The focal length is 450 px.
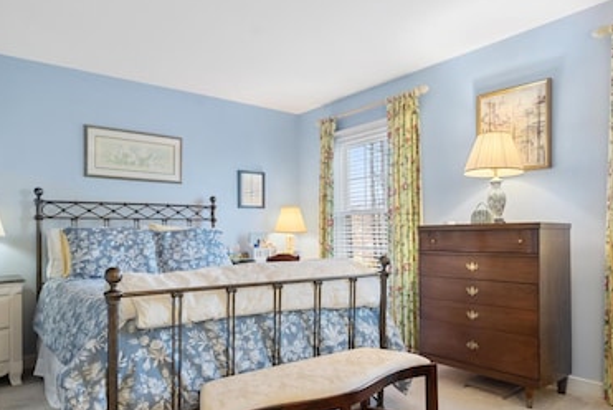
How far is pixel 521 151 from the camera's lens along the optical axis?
353 centimetres

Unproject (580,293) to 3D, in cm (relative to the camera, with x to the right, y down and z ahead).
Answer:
(187, 62, 315)

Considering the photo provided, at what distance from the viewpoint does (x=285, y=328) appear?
2.32 m

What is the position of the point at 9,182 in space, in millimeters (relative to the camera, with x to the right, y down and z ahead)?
(-2458, -174, 3603)

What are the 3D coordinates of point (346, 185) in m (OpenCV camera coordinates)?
(0.42, -0.19, 5.05)

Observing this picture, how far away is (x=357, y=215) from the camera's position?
487 centimetres

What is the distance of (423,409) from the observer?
277 centimetres

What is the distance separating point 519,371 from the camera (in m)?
2.86

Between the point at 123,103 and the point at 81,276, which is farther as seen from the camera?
the point at 123,103

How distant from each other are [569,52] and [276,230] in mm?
3014

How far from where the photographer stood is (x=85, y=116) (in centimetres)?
403

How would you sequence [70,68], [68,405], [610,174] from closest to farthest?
[68,405] → [610,174] → [70,68]

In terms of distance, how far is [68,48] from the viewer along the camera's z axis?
3.59 m

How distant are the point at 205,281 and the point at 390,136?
282 centimetres

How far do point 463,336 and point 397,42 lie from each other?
2.29m

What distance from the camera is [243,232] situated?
5.03 meters

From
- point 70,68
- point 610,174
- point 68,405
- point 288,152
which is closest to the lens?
point 68,405

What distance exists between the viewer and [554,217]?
3327 millimetres

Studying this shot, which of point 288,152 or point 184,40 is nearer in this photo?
point 184,40

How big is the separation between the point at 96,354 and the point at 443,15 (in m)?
3.05

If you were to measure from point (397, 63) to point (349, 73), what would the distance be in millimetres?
447

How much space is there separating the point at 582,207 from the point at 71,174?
13.2 ft

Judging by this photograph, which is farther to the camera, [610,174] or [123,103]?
[123,103]
